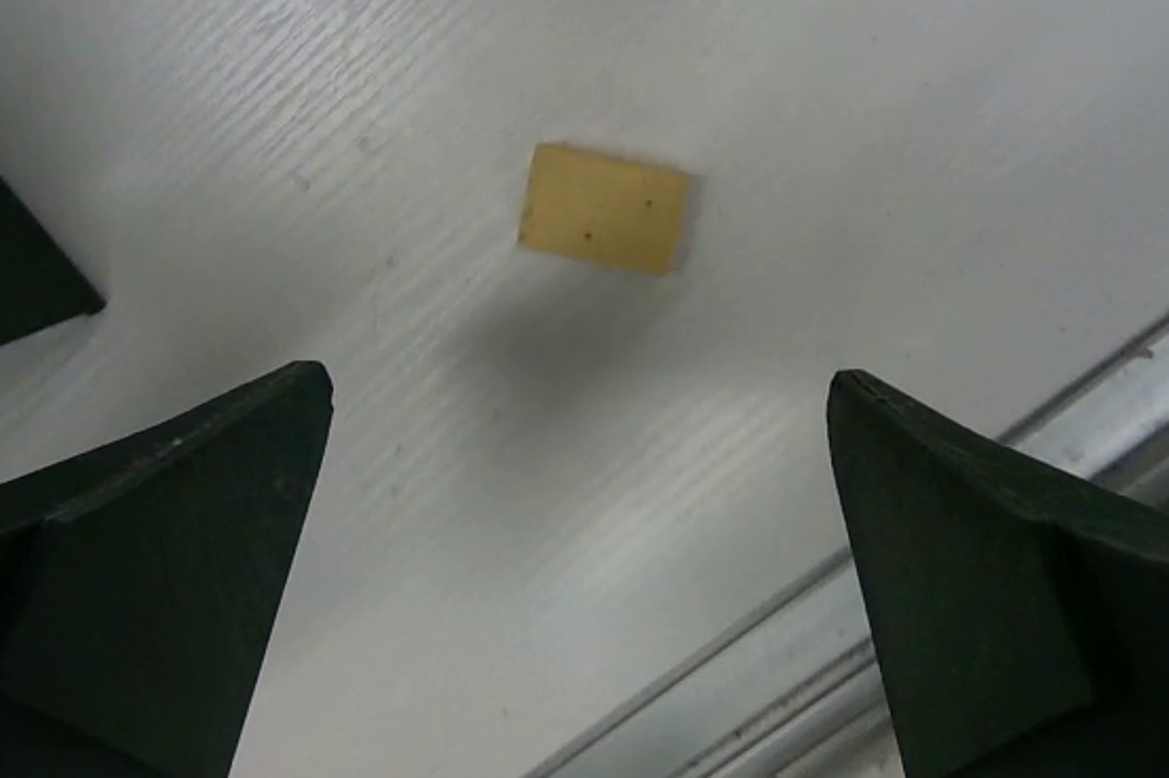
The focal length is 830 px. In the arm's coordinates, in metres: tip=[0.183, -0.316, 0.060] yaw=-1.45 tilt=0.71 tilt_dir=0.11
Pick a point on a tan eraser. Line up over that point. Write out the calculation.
Tan eraser: pixel (604, 211)
Where the gripper would land: (577, 334)
Offset right in the image ≈ 0.006 m
Offset up in the image ≈ 0.028 m
Image right, in the arm's axes = (cos(yaw), sin(yaw)) = (cos(-1.45), sin(-1.45)) = (0.121, -0.993)
Image up, in the arm's axes = (-sin(yaw), cos(yaw)) = (0.993, 0.121)
Move = offset right × image right + offset up × image up = 0.006 × (0.121, -0.993) + 0.028 × (0.993, 0.121) = (0.029, -0.003) m
New position = tip + move = (0.183, -0.316) + (0.029, -0.003) = (0.212, -0.319) m
Length of the move = √(0.029² + (-0.003)²) = 0.029 m
Lined up to begin with (within 0.02 m)? 0.029 ≥ 0.02, so no
